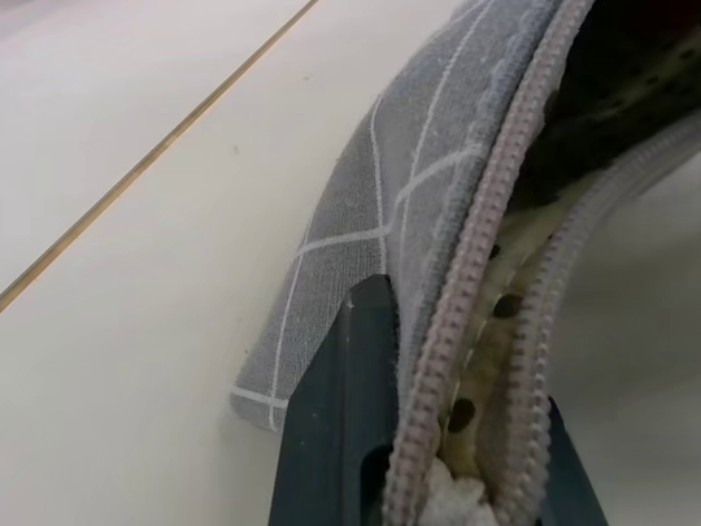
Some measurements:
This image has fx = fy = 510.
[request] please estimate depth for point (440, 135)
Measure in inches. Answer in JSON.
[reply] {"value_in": 2.8}
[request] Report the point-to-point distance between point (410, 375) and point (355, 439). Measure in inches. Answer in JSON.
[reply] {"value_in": 0.4}
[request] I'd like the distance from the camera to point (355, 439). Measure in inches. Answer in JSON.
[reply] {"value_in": 2.4}
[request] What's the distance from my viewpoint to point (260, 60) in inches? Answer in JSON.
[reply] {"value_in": 9.4}
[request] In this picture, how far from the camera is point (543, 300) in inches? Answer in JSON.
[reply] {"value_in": 2.5}
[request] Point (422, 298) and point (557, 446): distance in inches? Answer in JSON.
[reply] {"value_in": 0.9}
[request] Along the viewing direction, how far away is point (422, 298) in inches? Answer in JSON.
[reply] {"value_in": 2.5}
